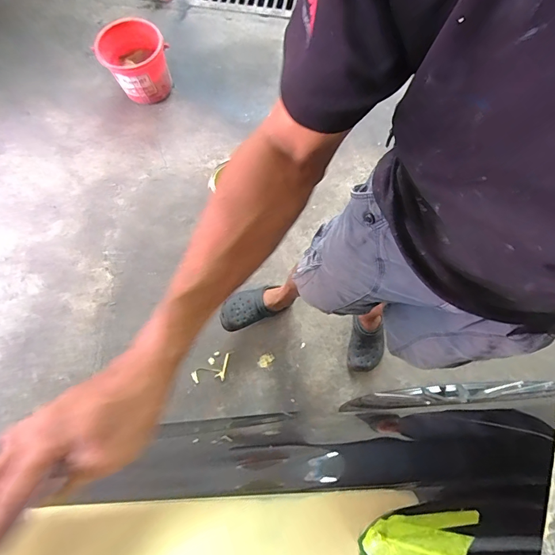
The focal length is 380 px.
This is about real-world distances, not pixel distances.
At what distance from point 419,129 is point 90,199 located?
56.76 inches

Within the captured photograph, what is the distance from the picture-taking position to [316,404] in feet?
4.08

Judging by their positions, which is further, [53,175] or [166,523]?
[53,175]

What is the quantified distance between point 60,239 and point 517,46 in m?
1.54

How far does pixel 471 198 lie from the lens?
319 millimetres

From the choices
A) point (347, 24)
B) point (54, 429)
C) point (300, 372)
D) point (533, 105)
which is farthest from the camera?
point (300, 372)

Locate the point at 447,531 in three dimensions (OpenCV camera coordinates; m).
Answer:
(0.131, 0.193, 0.305)

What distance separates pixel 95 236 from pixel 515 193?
142.4 cm

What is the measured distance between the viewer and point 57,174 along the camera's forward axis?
148.7cm

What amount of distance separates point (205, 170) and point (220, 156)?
0.276ft

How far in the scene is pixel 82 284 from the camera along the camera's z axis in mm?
1367

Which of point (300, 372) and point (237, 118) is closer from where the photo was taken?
point (300, 372)

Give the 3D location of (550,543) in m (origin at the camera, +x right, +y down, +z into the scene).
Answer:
(0.153, 0.147, 0.219)

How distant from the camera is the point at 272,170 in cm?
34.0

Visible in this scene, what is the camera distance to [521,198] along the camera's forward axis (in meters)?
0.28

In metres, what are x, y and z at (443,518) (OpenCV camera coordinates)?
(0.132, 0.189, 0.315)

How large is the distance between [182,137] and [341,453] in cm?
137.4

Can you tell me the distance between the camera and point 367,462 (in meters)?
0.47

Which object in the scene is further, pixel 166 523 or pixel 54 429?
pixel 166 523

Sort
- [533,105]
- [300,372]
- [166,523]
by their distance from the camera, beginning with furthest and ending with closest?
[300,372], [166,523], [533,105]

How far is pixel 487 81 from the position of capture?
0.701 ft

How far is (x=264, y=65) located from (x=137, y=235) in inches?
37.68

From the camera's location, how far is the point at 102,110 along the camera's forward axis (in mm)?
1587
